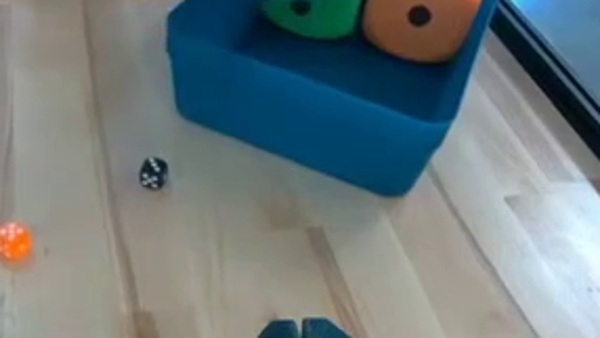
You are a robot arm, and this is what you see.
**Check: the spot at pixel (317, 246) nearer than 800 mm to camera?**
yes

**Check: the spot at pixel (158, 1) nearer than 300 mm to camera?**
no

**Check: the spot at pixel (17, 124) nearer than 300 mm to camera?**
no

**Check: the spot at pixel (592, 34) nearer than 1100 mm to camera?**
no

**Check: the spot at pixel (363, 246) nearer than 220 mm to camera?**
no

**Check: the spot at pixel (590, 80) nearer than 4000 mm to camera?**
yes

**Estimate the camera's range to the spot at pixel (99, 85). Use millimeters. Number only.**
474

